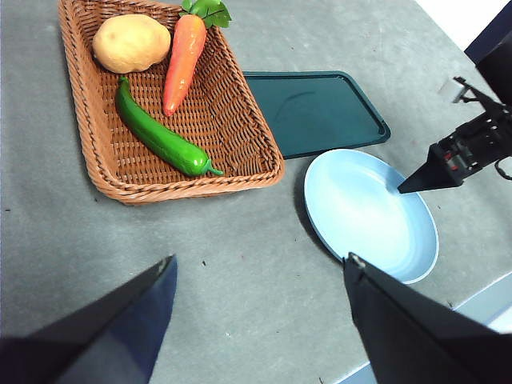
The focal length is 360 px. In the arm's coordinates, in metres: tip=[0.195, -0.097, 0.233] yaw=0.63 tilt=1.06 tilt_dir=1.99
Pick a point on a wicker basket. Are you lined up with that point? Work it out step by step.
Wicker basket: pixel (254, 134)
Going straight down, the gripper lands: below the image
Offset right in the image ≈ 0.050 m
Offset up in the image ≈ 0.256 m
Image right, in the arm's axes = (cos(yaw), sin(yaw)) = (cos(0.63), sin(0.63)) = (0.808, 0.589)
Image up, in the arm's axes = (-sin(yaw), cos(yaw)) = (-0.589, 0.808)
Move = offset right × image right + offset up × image up = 0.050 × (0.808, 0.589) + 0.256 × (-0.589, 0.808) = (-0.110, 0.236) m
Goal = tip + move = (0.195, -0.097) + (-0.110, 0.236) = (0.085, 0.139) m
Distance to move = √((-0.110)² + 0.236²) = 0.260 m
Lined up (within 0.02 m)? 0.260 ≥ 0.02, so no
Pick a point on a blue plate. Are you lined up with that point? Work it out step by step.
Blue plate: pixel (377, 233)
Going straight down, the gripper lands: below the image
Offset right in the image ≈ 0.241 m
Offset up in the image ≈ 0.198 m
Image right, in the arm's axes = (cos(yaw), sin(yaw)) = (cos(0.63), sin(0.63)) = (0.808, 0.589)
Image up, in the arm's axes = (-sin(yaw), cos(yaw)) = (-0.589, 0.808)
Move = offset right × image right + offset up × image up = 0.241 × (0.808, 0.589) + 0.198 × (-0.589, 0.808) = (0.078, 0.302) m
Goal = tip + move = (0.195, -0.097) + (0.078, 0.302) = (0.273, 0.205) m
Distance to move = √(0.078² + 0.302²) = 0.312 m
Lined up (within 0.02 m)? 0.312 ≥ 0.02, so no
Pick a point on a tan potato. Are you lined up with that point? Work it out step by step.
Tan potato: pixel (131, 43)
Going straight down, the gripper lands: below the image
Offset right in the image ≈ -0.102 m
Offset up in the image ≈ 0.329 m
Image right, in the arm's axes = (cos(yaw), sin(yaw)) = (cos(0.63), sin(0.63)) = (0.808, 0.589)
Image up, in the arm's axes = (-sin(yaw), cos(yaw)) = (-0.589, 0.808)
Move = offset right × image right + offset up × image up = -0.102 × (0.808, 0.589) + 0.329 × (-0.589, 0.808) = (-0.276, 0.206) m
Goal = tip + move = (0.195, -0.097) + (-0.276, 0.206) = (-0.081, 0.109) m
Distance to move = √((-0.276)² + 0.206²) = 0.344 m
Lined up (within 0.02 m)? 0.344 ≥ 0.02, so no
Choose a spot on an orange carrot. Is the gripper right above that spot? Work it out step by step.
Orange carrot: pixel (184, 59)
Going straight down, the gripper lands: below the image
Offset right in the image ≈ -0.043 m
Offset up in the image ≈ 0.340 m
Image right, in the arm's axes = (cos(yaw), sin(yaw)) = (cos(0.63), sin(0.63)) = (0.808, 0.589)
Image up, in the arm's axes = (-sin(yaw), cos(yaw)) = (-0.589, 0.808)
Move = offset right × image right + offset up × image up = -0.043 × (0.808, 0.589) + 0.340 × (-0.589, 0.808) = (-0.235, 0.249) m
Goal = tip + move = (0.195, -0.097) + (-0.235, 0.249) = (-0.040, 0.152) m
Distance to move = √((-0.235)² + 0.249²) = 0.342 m
Lined up (within 0.02 m)? 0.342 ≥ 0.02, so no
